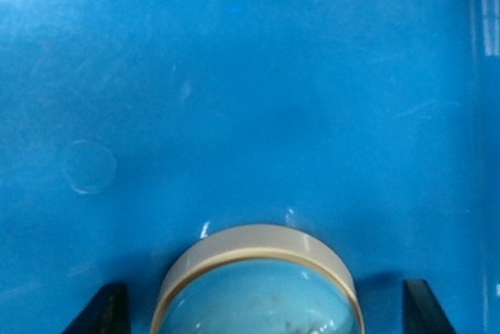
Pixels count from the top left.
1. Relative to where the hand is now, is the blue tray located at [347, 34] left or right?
right
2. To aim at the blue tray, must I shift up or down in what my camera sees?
up
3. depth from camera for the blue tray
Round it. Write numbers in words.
five inches
